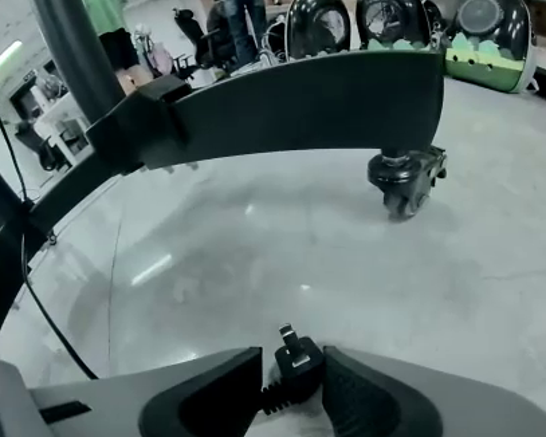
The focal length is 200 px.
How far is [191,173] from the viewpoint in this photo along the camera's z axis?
0.349m

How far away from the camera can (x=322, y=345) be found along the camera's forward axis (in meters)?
0.097

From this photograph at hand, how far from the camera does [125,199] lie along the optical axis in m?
0.397

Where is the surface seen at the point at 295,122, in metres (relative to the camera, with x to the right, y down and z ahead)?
(0.012, -0.055, 0.112)

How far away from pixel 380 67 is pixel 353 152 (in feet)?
0.589

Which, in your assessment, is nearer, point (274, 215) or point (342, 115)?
point (342, 115)

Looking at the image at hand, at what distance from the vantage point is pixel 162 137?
0.518 feet

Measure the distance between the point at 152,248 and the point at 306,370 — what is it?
0.214 meters

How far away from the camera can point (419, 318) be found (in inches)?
3.49

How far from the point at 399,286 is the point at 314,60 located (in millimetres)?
134

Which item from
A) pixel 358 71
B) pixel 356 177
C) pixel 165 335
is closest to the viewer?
pixel 358 71

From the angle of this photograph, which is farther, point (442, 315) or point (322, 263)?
point (322, 263)

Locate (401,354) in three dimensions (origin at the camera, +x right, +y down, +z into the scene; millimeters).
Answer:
(67, 70, 79)

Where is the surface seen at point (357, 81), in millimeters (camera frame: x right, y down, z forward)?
(38, -66, 84)

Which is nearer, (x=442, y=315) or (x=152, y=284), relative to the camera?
(x=442, y=315)

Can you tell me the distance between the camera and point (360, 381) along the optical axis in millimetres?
56

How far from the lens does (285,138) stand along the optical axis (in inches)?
4.82

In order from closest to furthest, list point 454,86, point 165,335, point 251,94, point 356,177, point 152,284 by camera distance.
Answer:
point 251,94 → point 165,335 → point 152,284 → point 356,177 → point 454,86

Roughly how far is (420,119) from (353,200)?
101mm

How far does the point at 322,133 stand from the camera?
110 mm

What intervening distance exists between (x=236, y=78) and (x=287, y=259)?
0.124 meters

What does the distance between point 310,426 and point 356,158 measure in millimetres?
254

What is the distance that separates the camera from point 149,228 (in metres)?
0.257
